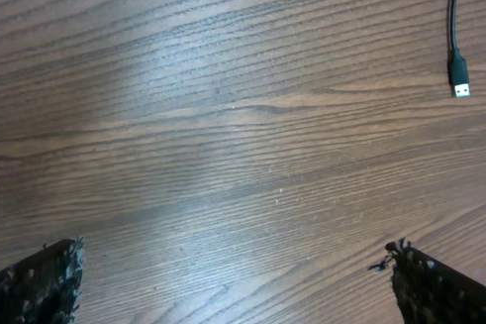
Query: How much farther forward along the approach axis is the plug seen at (x=456, y=64) than the fingertips? In mm, please. Leave out the unit.
Result: 255
Query: Does the plug seen at (x=456, y=64) appear on the left or right relative to the tool tip?
Result: right
